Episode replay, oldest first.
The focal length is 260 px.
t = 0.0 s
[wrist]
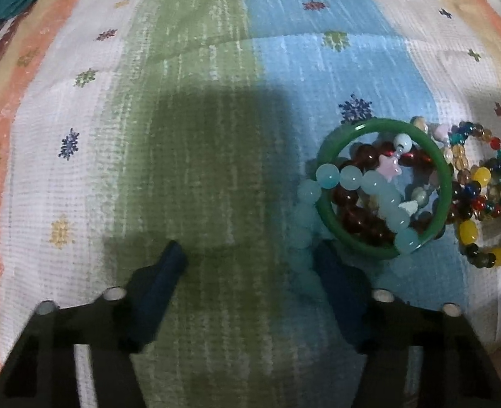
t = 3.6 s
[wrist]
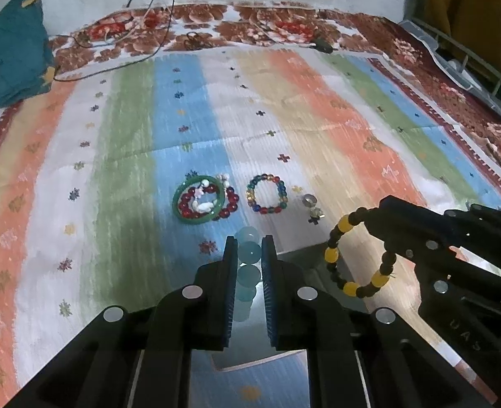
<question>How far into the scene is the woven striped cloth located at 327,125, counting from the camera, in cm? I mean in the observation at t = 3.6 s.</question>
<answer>Roughly 46.3 cm</answer>
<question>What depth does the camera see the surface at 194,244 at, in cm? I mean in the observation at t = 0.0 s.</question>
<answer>Roughly 12.1 cm</answer>
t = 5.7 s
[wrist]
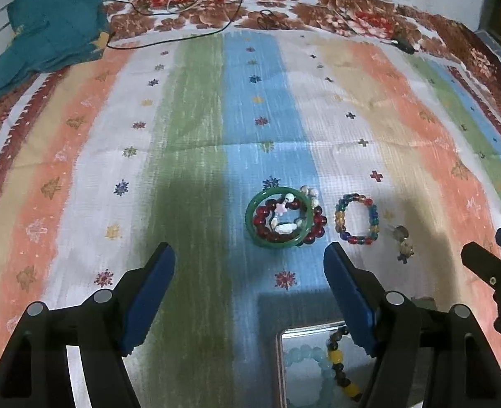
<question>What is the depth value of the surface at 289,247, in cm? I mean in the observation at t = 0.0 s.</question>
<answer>Roughly 11.9 cm</answer>
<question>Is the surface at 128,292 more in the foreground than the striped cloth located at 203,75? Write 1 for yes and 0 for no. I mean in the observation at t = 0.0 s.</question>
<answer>1</answer>
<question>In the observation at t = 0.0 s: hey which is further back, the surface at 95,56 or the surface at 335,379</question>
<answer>The surface at 95,56</answer>
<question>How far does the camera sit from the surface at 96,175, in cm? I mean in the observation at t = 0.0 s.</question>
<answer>Roughly 13.2 cm</answer>
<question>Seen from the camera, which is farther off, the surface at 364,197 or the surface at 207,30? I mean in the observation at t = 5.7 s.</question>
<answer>The surface at 207,30</answer>
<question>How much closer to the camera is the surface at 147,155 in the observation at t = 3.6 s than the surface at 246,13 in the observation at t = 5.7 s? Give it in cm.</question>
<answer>21.4 cm</answer>
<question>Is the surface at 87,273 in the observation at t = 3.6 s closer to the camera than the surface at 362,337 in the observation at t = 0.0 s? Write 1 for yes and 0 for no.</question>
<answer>0</answer>
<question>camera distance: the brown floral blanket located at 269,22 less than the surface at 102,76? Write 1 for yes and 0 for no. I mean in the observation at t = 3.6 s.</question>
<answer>0</answer>
